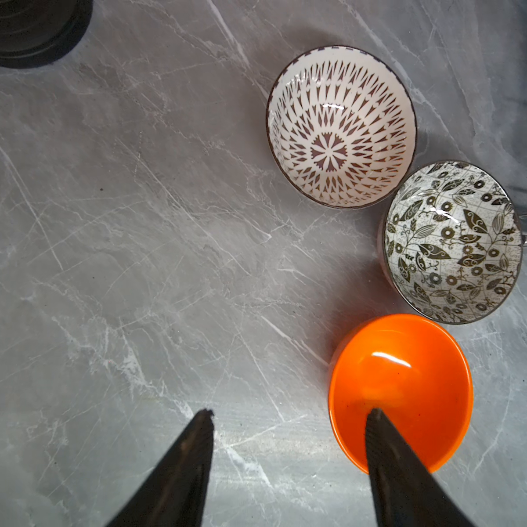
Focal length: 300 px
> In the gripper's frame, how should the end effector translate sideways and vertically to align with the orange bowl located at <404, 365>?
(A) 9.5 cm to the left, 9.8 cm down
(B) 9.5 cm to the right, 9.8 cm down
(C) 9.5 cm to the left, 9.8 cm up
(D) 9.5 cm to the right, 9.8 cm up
B
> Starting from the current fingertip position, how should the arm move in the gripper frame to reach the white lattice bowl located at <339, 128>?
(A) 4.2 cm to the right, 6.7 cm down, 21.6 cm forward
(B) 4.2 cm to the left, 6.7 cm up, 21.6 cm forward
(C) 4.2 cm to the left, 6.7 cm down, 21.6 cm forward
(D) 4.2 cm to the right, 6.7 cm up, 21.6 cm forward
D
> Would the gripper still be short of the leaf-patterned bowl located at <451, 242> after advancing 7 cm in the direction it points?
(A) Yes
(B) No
A
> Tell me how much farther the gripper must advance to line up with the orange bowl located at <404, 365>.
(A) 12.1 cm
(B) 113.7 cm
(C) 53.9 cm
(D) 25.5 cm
A
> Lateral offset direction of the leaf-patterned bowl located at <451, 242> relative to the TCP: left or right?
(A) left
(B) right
B
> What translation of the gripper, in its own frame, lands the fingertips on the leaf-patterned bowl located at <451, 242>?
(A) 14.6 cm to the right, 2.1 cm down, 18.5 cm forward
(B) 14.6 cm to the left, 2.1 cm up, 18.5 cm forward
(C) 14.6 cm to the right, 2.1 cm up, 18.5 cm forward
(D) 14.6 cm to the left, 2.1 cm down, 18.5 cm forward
A
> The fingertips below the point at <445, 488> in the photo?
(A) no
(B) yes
A
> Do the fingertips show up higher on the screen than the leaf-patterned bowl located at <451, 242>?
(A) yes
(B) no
B
